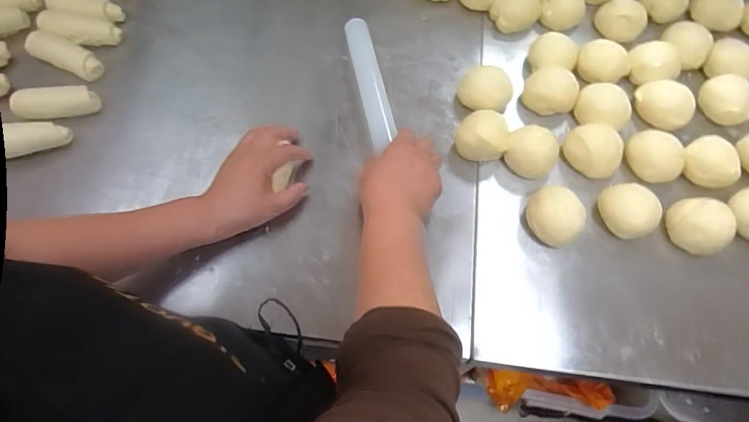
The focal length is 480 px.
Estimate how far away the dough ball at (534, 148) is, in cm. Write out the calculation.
Edge pixels: (503, 154), (559, 154)
True span ≈ 6.6 cm
Span in the image = 559 − 503 = 56 px
Depth = focal length × true span ÷ span in the image = 480 × 6.6 ÷ 56 = 56.6 cm
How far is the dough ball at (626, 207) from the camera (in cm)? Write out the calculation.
Edge pixels: (597, 209), (663, 209)
True span ≈ 7.4 cm
Span in the image = 663 − 597 = 66 px
Depth = focal length × true span ÷ span in the image = 480 × 7.4 ÷ 66 = 53.8 cm
